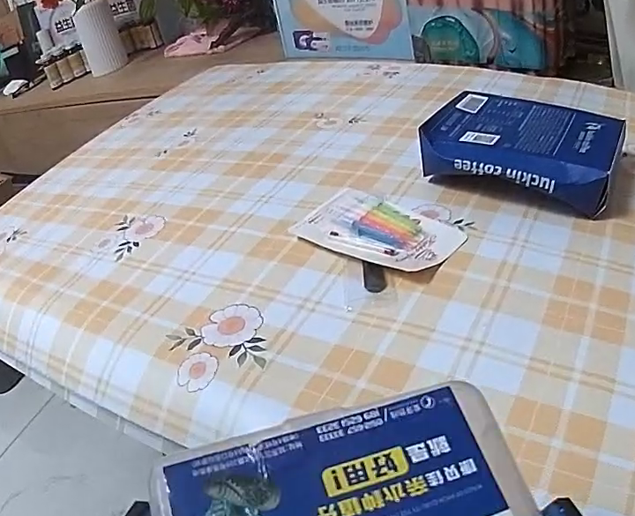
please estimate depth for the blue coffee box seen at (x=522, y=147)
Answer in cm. Maybe 38.2 cm.
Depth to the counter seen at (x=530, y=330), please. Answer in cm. Somewhere near 28.8 cm.
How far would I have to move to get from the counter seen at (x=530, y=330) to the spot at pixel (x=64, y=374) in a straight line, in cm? About 31.2 cm.
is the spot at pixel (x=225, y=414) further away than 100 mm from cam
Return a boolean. True
